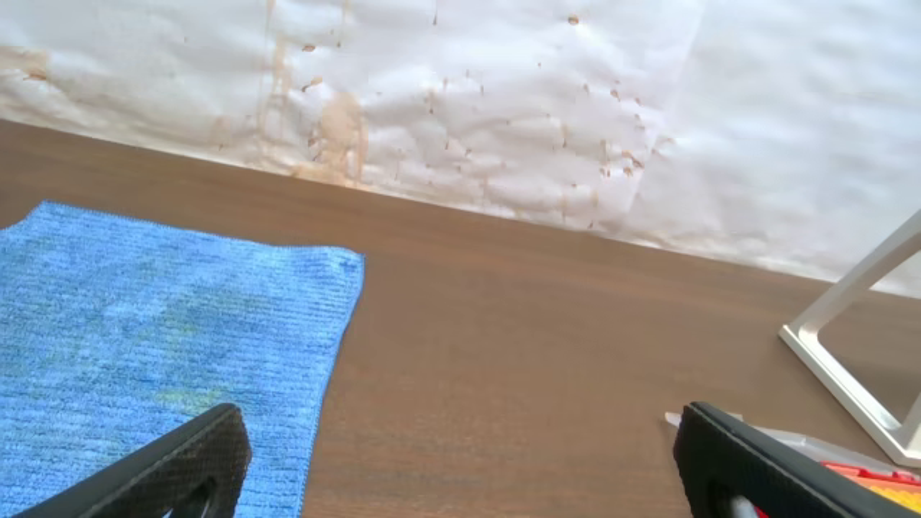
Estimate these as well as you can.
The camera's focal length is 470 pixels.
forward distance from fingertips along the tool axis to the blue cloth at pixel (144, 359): 16cm.
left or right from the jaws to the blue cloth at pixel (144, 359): Left.
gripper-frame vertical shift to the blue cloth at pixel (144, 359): 12cm down.
